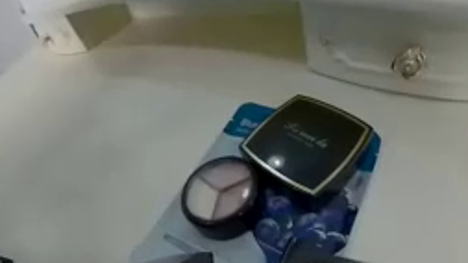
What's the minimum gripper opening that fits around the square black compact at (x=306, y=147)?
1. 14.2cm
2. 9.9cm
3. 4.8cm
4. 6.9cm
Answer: 4.
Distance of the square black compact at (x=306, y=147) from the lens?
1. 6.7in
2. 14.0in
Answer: 1.
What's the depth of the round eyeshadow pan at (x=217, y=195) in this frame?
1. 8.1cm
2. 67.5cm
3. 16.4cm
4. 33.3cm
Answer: 3.
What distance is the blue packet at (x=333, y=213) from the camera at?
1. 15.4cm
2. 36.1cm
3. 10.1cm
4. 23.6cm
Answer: 1.
